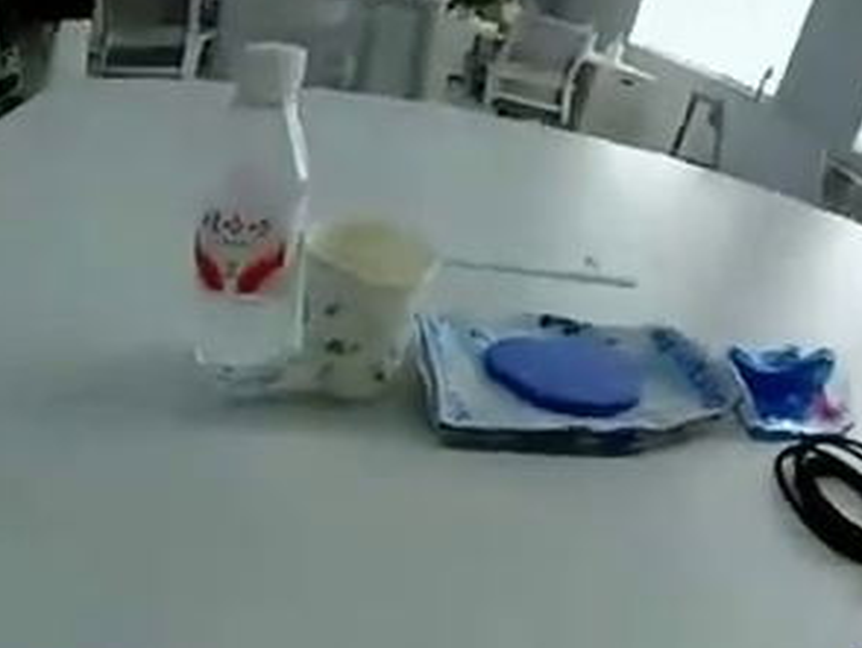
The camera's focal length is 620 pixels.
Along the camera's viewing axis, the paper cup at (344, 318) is 293 millimetres out.
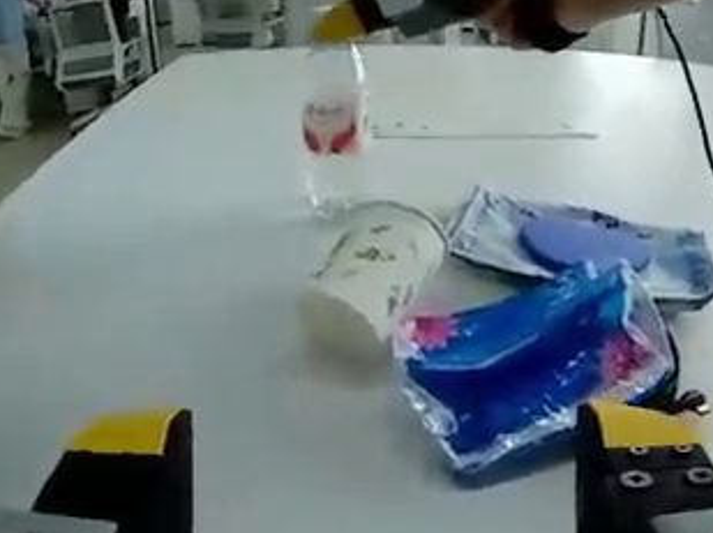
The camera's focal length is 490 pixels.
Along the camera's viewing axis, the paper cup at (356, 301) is 249 millimetres out.
